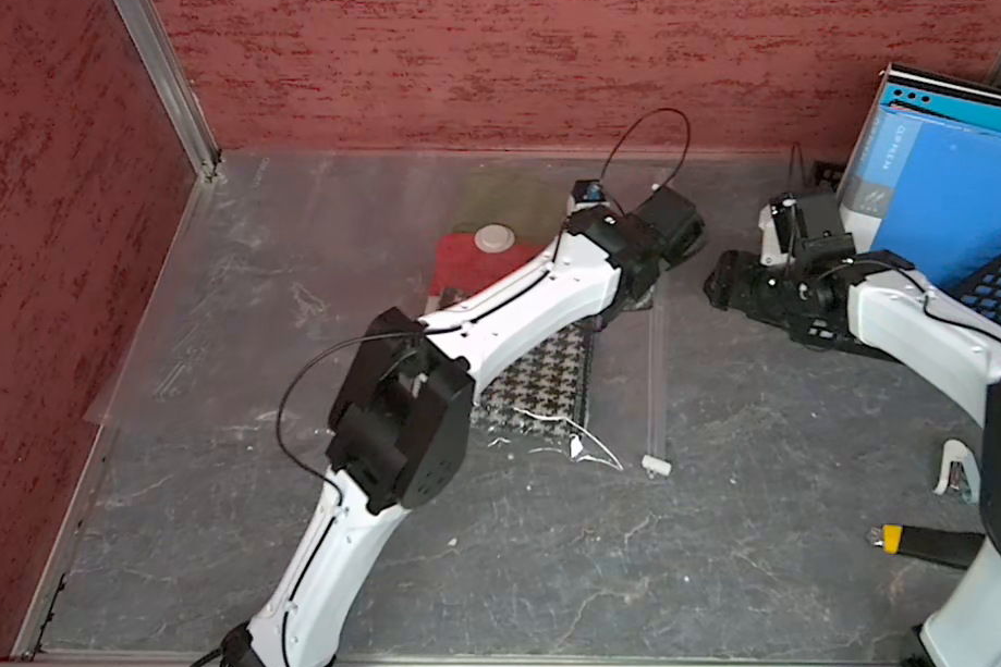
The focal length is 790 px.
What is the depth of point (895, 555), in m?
0.85
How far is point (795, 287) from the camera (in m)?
0.73
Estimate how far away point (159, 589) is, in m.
0.83
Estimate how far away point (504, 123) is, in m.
1.22
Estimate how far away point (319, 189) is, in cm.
119.1
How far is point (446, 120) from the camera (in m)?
1.22
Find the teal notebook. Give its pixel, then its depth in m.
(929, 95), 0.875 m
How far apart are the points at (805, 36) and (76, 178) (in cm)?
95.2
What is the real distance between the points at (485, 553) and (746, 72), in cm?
73.2
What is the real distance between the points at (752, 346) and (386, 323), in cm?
59.7
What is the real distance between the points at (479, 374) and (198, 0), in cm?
76.8
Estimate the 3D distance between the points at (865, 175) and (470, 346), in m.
0.54
